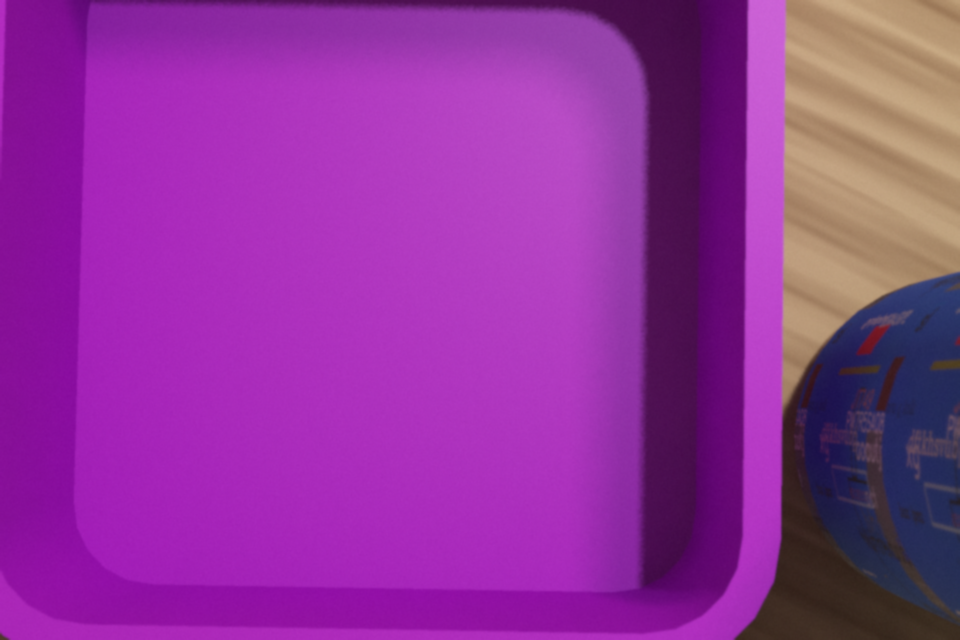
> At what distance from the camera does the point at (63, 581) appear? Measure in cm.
30.9 centimeters.
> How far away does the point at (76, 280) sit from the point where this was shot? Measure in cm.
34.0 centimeters.
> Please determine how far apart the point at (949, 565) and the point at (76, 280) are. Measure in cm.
18.5 centimeters.
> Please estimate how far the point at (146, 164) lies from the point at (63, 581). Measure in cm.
8.9 centimeters.
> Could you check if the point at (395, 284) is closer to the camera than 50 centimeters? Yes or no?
Yes.
